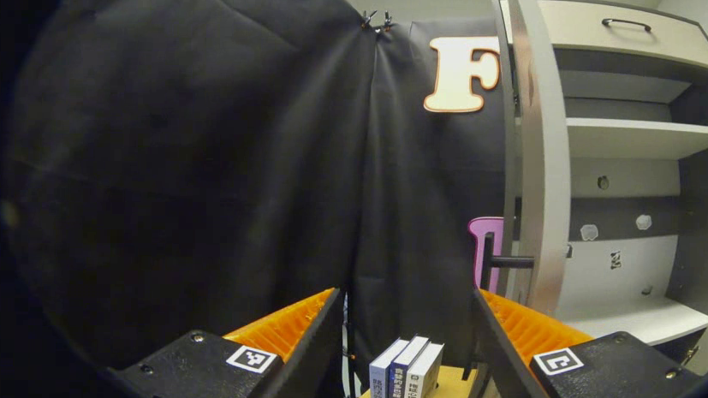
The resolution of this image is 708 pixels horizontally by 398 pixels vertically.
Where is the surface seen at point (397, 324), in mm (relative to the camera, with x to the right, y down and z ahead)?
(112, 442, 754)

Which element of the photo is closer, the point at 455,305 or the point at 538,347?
the point at 538,347

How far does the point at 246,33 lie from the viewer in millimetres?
409

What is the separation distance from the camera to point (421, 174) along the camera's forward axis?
73.0cm

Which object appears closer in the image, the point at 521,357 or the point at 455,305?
the point at 521,357

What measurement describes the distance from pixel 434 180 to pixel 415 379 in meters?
0.558

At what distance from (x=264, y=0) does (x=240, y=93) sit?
259 millimetres

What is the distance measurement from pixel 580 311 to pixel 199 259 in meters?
0.809

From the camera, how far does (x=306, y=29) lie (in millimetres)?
533

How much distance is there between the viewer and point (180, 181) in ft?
1.193

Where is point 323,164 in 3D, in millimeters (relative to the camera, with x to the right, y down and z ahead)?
(-72, -87, 618)

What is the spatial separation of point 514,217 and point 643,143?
35.9 centimetres

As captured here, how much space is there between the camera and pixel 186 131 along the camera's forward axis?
1.187 ft

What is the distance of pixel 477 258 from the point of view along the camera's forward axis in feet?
2.097

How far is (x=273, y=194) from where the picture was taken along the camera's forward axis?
50.8 centimetres

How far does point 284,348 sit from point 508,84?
1.466 feet

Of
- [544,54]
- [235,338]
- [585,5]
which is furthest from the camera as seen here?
[585,5]

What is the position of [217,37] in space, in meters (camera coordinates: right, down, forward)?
(-0.267, -0.307, 0.363)

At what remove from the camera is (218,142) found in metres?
0.412

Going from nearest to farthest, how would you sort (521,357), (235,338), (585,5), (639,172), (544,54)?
(521,357), (235,338), (544,54), (585,5), (639,172)

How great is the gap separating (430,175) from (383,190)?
0.138m

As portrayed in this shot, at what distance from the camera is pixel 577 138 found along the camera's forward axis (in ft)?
1.171

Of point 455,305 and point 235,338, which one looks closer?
point 235,338
